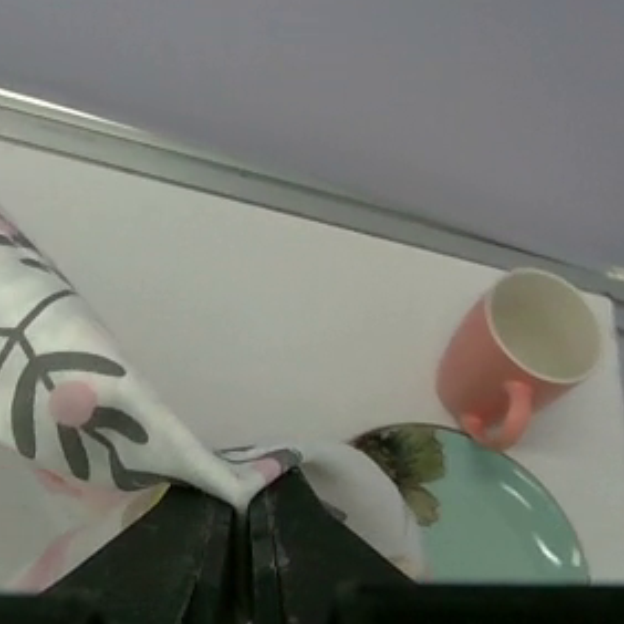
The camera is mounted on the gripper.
If a crop mistakenly cut the pink mug out of the photo, which half was kept, left or right? Return JSON.
Answer: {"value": "left"}
Does the left side of the frame lie nearer to the pink mug than the right side does? Return JSON.
Answer: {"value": "no"}
